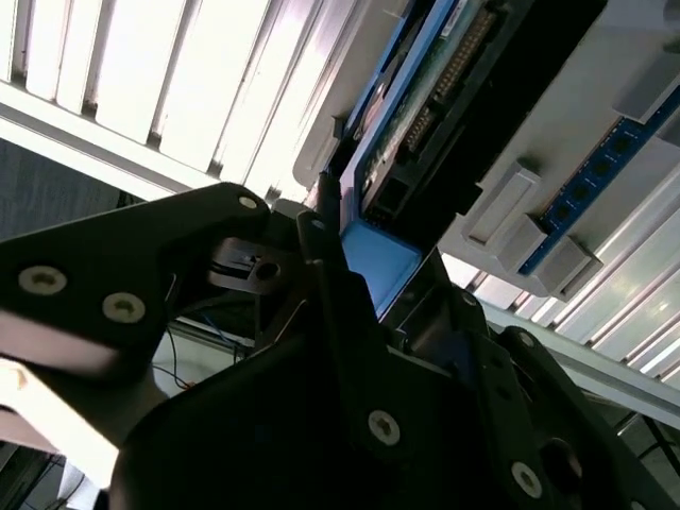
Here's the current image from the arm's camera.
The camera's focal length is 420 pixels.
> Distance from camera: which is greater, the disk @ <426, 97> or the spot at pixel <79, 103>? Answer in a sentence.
The spot at pixel <79, 103> is further.
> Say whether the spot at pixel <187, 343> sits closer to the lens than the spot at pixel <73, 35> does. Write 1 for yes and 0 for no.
0
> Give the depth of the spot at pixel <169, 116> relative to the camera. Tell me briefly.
Close to 248 mm.
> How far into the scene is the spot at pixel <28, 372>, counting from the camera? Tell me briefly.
Roughly 62 mm.
